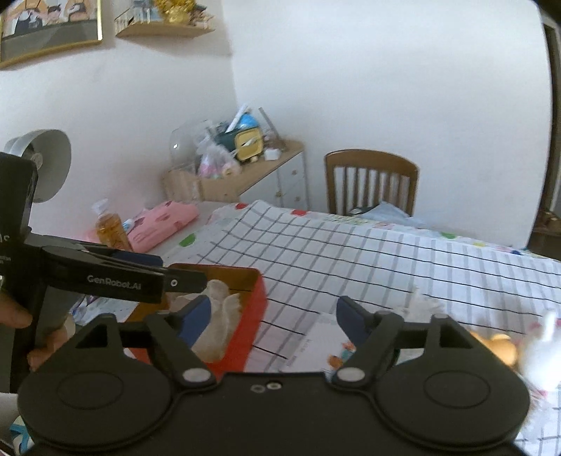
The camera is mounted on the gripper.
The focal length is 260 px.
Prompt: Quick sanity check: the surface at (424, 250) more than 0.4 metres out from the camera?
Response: Yes.

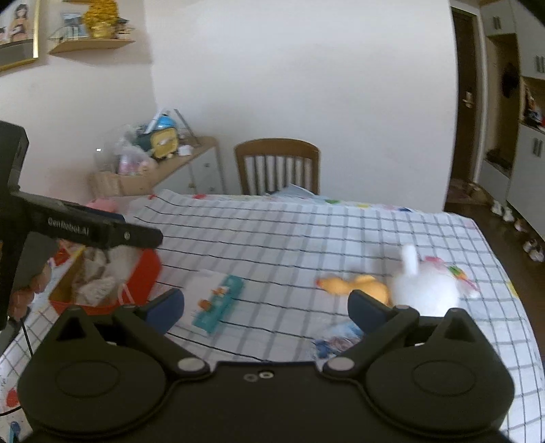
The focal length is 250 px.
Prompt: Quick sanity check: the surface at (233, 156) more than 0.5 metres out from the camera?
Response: Yes.

